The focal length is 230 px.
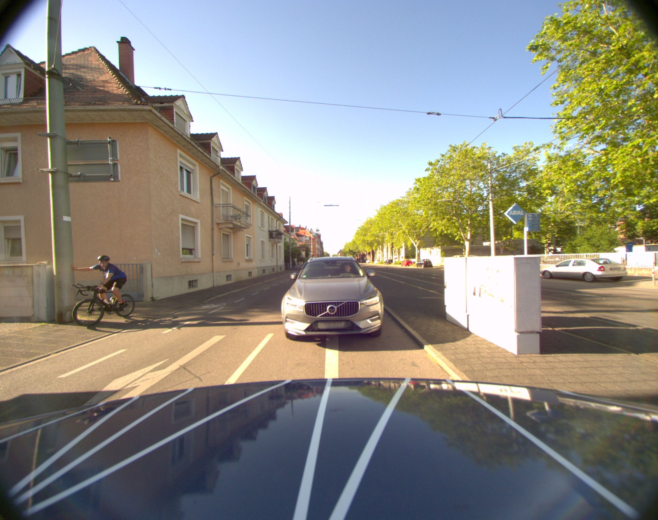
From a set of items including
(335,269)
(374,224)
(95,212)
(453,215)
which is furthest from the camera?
(374,224)

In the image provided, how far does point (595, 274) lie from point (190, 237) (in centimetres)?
2295

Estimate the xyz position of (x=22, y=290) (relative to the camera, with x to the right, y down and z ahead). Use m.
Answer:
(-7.73, 0.70, 5.81)

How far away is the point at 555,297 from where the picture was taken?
836 cm

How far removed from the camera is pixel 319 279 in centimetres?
645

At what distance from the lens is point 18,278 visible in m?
5.77

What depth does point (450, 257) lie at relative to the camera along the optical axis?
143 feet

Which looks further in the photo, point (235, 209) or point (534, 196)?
point (534, 196)

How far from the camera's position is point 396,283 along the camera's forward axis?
14.1 m

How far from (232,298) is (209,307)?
190 centimetres

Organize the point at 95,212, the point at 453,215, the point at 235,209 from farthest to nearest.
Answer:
the point at 453,215, the point at 235,209, the point at 95,212

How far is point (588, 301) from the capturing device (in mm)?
7463

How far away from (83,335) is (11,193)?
8825 mm

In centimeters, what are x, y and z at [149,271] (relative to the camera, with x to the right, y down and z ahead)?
(-722, 34, 925)

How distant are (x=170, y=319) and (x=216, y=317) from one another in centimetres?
141

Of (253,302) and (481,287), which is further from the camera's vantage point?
(253,302)

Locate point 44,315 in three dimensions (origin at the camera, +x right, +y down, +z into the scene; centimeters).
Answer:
(-719, 133, 581)

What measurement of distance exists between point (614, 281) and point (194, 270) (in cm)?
2413

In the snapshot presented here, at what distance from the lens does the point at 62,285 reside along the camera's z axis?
230 inches

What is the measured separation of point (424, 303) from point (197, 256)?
456 inches

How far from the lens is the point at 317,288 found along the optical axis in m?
4.83

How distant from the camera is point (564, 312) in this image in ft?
20.0

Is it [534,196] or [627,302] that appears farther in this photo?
[534,196]
